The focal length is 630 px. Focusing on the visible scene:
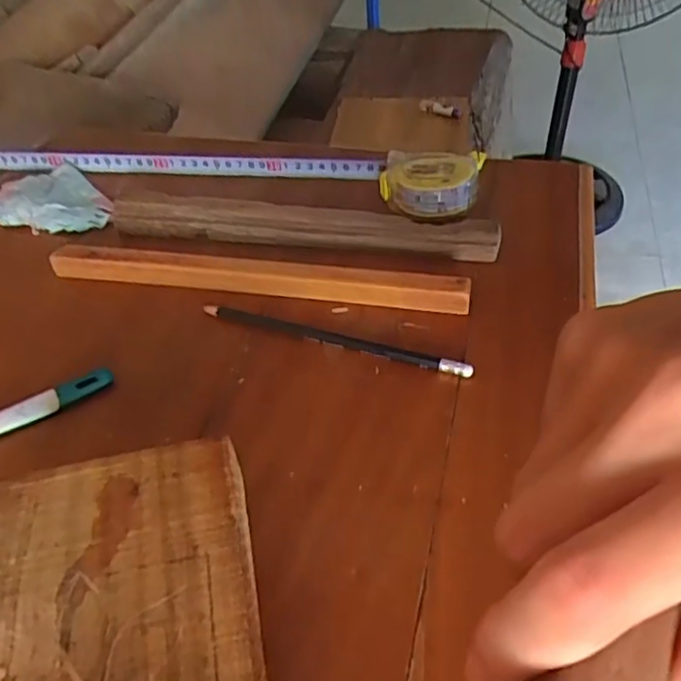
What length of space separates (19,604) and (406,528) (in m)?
0.166

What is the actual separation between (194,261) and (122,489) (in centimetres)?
19.1

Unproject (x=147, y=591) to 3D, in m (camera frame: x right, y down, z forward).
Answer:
(-0.075, 0.098, 0.247)

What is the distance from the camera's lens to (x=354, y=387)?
36.4 centimetres

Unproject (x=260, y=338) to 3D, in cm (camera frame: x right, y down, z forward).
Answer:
(-5.0, -0.2, 39.6)

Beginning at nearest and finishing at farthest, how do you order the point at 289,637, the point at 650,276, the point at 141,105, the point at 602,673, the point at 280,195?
the point at 602,673 < the point at 289,637 < the point at 280,195 < the point at 141,105 < the point at 650,276

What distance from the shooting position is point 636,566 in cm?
12.8

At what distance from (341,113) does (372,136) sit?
0.220ft

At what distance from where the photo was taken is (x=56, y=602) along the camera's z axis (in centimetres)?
24.7

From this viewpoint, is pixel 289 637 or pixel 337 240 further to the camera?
pixel 337 240

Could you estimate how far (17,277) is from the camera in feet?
1.539

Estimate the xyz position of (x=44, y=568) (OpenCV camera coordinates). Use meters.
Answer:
(-0.120, 0.093, 0.257)

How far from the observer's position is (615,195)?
1.563m

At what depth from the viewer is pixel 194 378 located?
386 millimetres

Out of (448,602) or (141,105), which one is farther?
(141,105)

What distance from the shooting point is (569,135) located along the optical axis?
1579 mm

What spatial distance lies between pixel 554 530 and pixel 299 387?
231 mm

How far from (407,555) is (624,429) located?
17.0 cm

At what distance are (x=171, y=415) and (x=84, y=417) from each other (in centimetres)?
5.0

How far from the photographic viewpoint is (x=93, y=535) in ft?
0.874

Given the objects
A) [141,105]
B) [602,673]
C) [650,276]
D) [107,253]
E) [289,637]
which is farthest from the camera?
[650,276]

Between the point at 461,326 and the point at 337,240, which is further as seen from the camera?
the point at 337,240

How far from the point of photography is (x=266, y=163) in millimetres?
528
